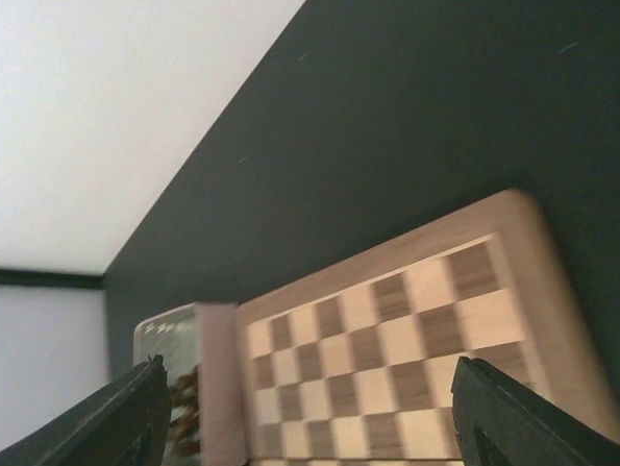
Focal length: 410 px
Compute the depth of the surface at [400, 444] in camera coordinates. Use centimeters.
26.4cm
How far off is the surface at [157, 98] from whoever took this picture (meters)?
0.547m
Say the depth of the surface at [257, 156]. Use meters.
0.475m
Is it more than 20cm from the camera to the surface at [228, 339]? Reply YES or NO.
YES
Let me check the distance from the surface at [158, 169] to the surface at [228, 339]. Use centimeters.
35.2cm
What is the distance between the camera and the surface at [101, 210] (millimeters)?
710mm
